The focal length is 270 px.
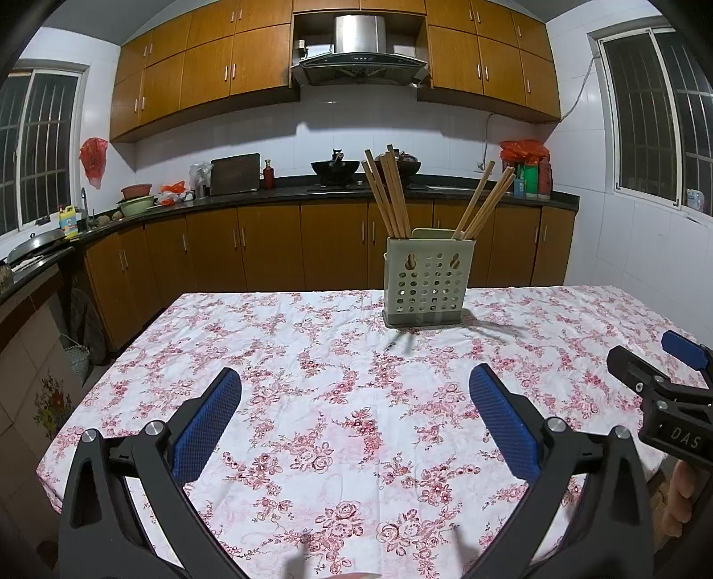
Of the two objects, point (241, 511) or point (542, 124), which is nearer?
point (241, 511)

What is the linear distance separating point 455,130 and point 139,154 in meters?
2.750

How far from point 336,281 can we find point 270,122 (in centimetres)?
132.0

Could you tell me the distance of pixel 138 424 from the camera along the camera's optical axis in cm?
21.0

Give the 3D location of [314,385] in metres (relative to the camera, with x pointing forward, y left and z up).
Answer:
(0.306, 0.048, -0.113)

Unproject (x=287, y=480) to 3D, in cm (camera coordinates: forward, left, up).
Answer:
(18.9, 5.8, -16.3)

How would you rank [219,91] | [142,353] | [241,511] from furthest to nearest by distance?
1. [219,91]
2. [142,353]
3. [241,511]

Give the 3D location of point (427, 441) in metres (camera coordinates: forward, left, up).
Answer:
(0.229, -0.069, -0.145)

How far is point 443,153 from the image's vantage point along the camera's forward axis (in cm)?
185.5

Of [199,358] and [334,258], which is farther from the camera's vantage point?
[334,258]

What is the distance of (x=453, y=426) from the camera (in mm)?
242

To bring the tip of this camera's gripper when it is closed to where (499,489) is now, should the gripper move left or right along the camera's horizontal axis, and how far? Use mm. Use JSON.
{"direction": "right", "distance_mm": 124}

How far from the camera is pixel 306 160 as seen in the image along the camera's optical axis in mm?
1853

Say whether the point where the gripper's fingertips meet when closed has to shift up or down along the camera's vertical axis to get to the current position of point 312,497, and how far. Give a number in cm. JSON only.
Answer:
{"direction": "down", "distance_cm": 13.4}

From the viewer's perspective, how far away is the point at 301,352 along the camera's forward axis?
36.6 cm

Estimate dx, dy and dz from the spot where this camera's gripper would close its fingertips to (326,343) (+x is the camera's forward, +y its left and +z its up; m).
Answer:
(0.258, 0.041, -0.043)

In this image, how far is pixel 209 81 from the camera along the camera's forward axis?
1250mm

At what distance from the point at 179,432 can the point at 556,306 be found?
63.7cm

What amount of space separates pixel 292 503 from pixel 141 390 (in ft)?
0.818

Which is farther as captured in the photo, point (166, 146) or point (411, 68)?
point (166, 146)

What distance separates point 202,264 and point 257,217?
1.653 feet

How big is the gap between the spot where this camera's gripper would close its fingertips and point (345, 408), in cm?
17.1

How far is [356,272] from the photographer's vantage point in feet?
5.316

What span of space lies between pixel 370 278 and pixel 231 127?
159.4 centimetres

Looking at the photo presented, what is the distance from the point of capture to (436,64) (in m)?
1.279

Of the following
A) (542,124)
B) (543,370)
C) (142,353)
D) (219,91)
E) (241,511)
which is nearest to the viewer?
(241,511)

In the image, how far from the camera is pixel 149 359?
320 mm
